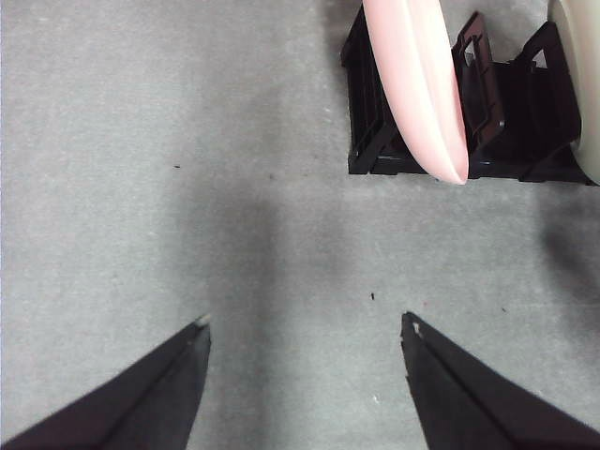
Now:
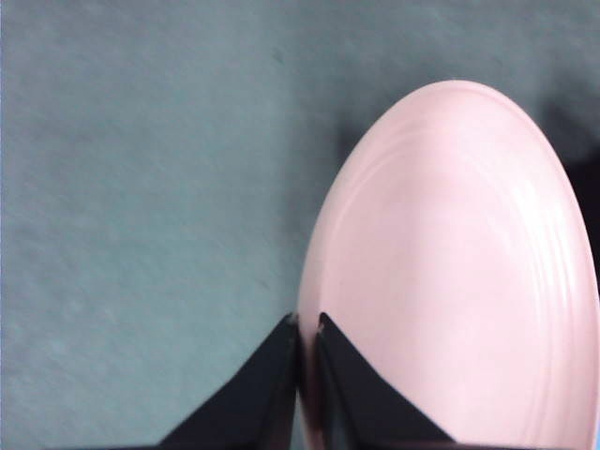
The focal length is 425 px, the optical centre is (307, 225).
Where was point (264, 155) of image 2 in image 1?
[182, 24]
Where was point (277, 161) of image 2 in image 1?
[197, 32]
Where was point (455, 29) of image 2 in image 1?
out of view
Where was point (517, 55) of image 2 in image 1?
out of view
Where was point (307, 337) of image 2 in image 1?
moved
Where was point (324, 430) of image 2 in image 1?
on the gripper
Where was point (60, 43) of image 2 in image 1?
out of view
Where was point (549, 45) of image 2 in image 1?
out of view
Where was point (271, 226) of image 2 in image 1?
[188, 100]
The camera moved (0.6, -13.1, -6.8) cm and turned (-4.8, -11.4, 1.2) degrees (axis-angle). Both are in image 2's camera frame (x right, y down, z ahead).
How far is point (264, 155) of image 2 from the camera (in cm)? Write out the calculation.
Match in image 1: (182, 24)
Lens distortion: small
Without the rotation = (182, 24) rotated by (4.8, 11.4, -1.2) degrees = (262, -11)
Disparity in y = -11 - 155 = -166 px
Pixels from centre = -11 - 225 = -236 px
Depth = (focal length * move down - pixels from centre * move ahead) / disparity = (425 * (-13.1) - (-236) * (-6.8)) / (-166) = (-5567.5 - 1604.8) / (-166) = -7172.3 / (-166) = 43.2 cm
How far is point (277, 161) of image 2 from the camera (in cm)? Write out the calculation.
Match in image 1: (197, 32)
Lens distortion: small
Without the rotation = (197, 32) rotated by (4.8, 11.4, -1.2) degrees = (277, -4)
Disparity in y = -4 - 161 = -165 px
Pixels from centre = -4 - 225 = -229 px
Depth = (focal length * move down - pixels from centre * move ahead) / disparity = (425 * (-13.1) - (-229) * (-6.8)) / (-165) = (-5567.5 - 1557.2) / (-165) = -7124.7 / (-165) = 43.2 cm
